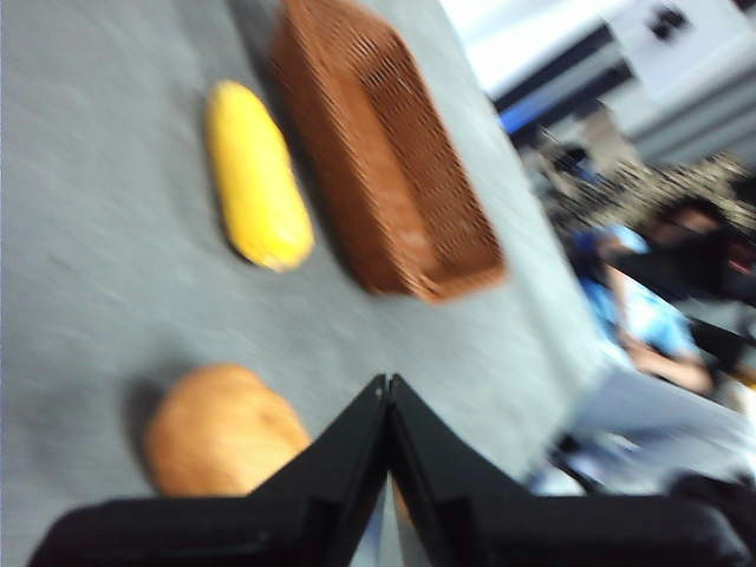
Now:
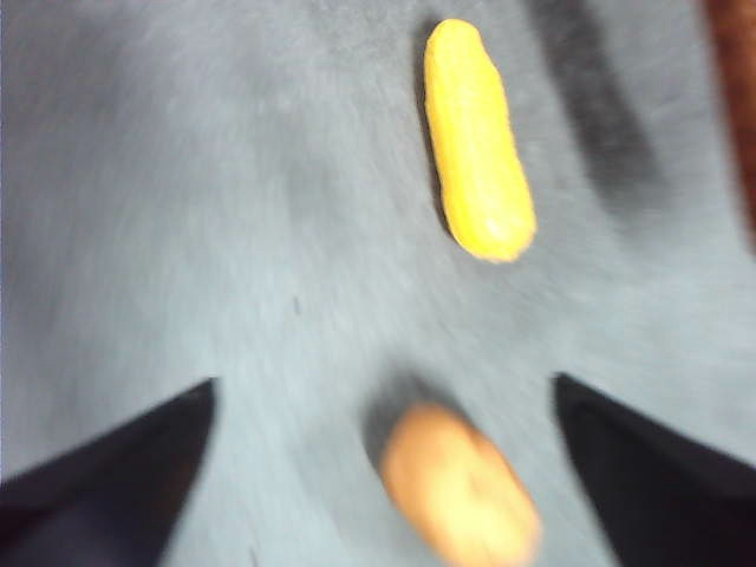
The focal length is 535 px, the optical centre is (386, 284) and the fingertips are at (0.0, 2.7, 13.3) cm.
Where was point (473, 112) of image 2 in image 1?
[256, 139]
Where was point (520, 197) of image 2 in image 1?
[297, 211]
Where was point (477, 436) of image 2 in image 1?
[267, 388]
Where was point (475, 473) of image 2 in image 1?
[266, 409]
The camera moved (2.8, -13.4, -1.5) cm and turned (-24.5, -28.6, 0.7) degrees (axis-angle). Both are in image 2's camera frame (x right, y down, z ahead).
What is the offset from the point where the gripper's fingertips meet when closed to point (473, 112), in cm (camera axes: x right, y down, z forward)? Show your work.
Match in image 1: (256, 139)
Lens distortion: small
Corrected for the turn = (256, 139) rotated by (24.5, 28.6, -0.7) degrees = (531, -165)
Disparity in y = -165 − 112 = -277 px
Pixels from centre = -165 − 284 = -449 px
Depth = (focal length × move down − pixels from centre × move ahead) ÷ disparity = (535 × (-13.4) − (-449) × (-1.5)) ÷ (-277) = (-7169 − 673.5) ÷ (-277) = -7842.5 ÷ (-277) = 28.3 cm
Right of the camera = (x − centre x) × depth ÷ focal length = (473 − 386) × 28.3 ÷ 535 = 4.6 cm
Down from the camera = (y − centre y) × depth ÷ focal length = (112 − 284) × 28.3 ÷ 535 = -9.1 cm
From the fingertips = (right, down, depth) − fingertips = (4.6, -9.1, 28.3) − (0.0, 2.7, 13.3) = (4.6, -11.8, 15.0) cm
If I closed now, would that point be between the fingertips? no
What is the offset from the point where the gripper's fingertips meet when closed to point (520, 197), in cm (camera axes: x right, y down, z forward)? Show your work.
Match in image 1: (297, 211)
Lens distortion: small
Corrected for the turn = (297, 211) rotated by (24.5, 28.6, -0.7) degrees = (583, -70)
Disparity in y = -70 − 197 = -267 px
Pixels from centre = -70 − 284 = -354 px
Depth = (focal length × move down − pixels from centre × move ahead) ÷ disparity = (535 × (-13.4) − (-354) × (-1.5)) ÷ (-267) = (-7169 − 531) ÷ (-267) = -7700 ÷ (-267) = 28.8 cm
Right of the camera = (x − centre x) × depth ÷ focal length = (520 − 386) × 28.8 ÷ 535 = 7.2 cm
Down from the camera = (y − centre y) × depth ÷ focal length = (197 − 284) × 28.8 ÷ 535 = -4.7 cm
From the fingertips = (right, down, depth) − fingertips = (7.2, -4.7, 28.8) − (0.0, 2.7, 13.3) = (7.2, -7.4, 15.5) cm
If I closed now, would that point be between the fingertips? no
